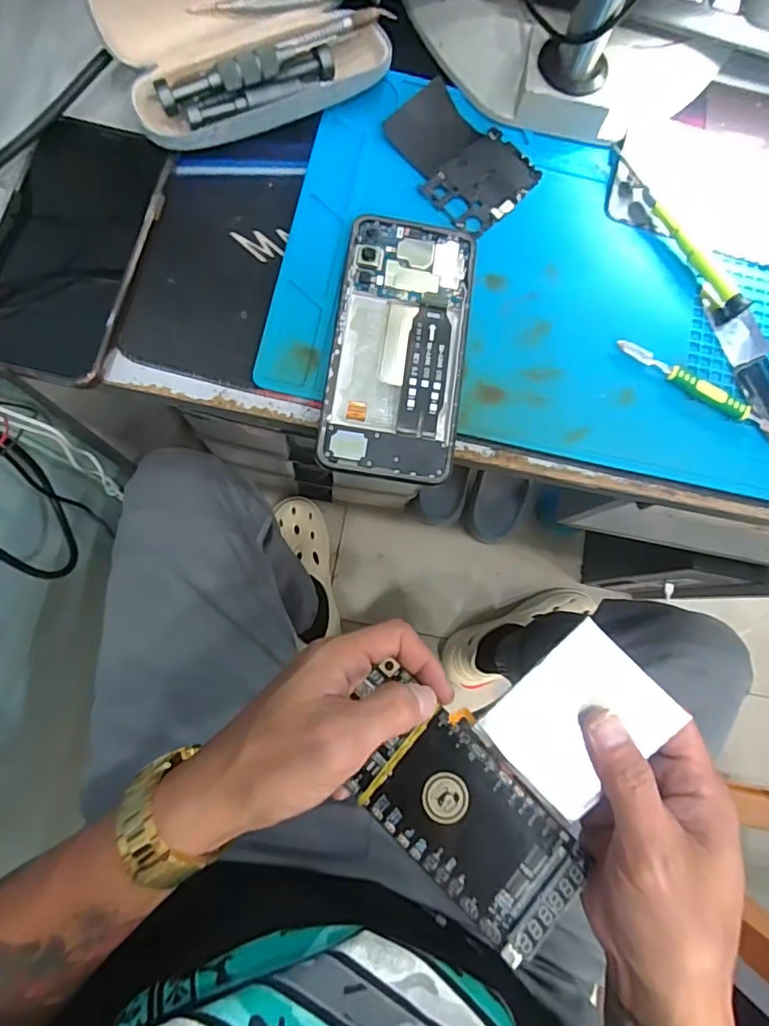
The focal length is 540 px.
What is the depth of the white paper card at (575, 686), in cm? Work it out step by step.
Edges: (519, 778), (639, 667)
True size parallel to the image plane: about 7.8 cm
Size in the image = sqrt((639 - 519)^2 + (778 - 667)^2) = 163 px
Distance from the camera = focal length * true size / size in the image = 540 * 7.8 / 163 = 25.8 cm
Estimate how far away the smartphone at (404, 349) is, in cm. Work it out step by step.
Edges: (421, 224), (382, 478)
True size parallel to the image plane: about 15.0 cm
Size in the image = sqrt((421 - 382)^2 + (478 - 224)^2) = 257 px
Distance from the camera = focal length * true size / size in the image = 540 * 15.0 / 257 = 31.5 cm
